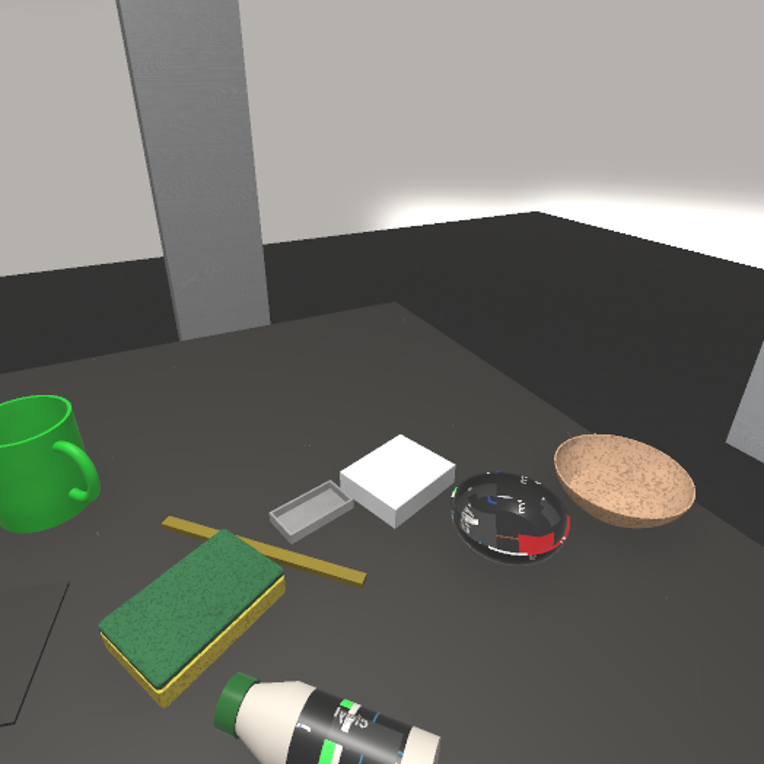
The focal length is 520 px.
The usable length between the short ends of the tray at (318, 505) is 63 millimeters.
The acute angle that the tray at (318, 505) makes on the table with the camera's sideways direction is 41°.
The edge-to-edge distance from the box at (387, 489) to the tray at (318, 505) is 5 millimeters.
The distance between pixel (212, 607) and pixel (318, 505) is 141 millimeters.
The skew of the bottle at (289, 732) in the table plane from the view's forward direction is 71°.
